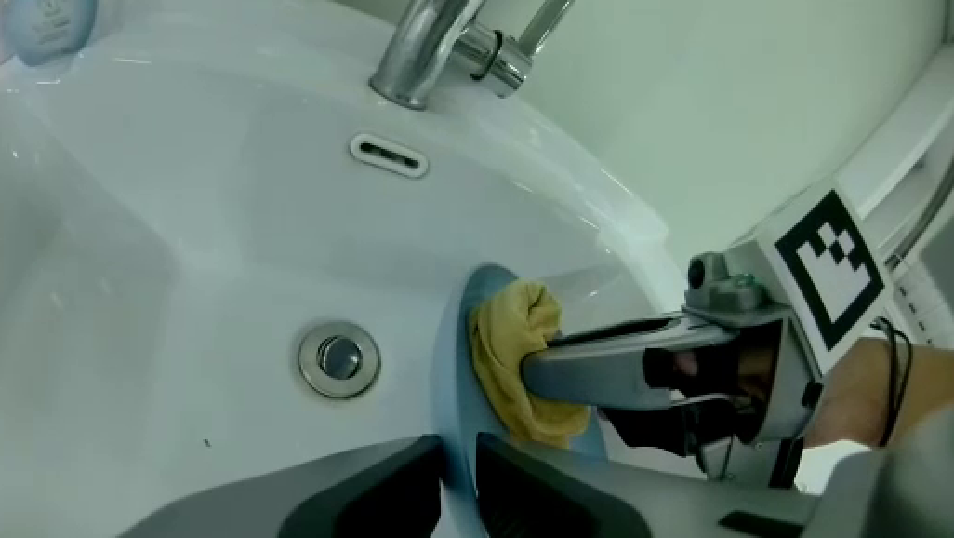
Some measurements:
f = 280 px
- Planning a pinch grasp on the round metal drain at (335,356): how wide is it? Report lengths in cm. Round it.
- 6cm
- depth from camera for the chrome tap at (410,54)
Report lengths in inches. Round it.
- 6in
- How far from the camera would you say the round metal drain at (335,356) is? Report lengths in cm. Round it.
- 21cm
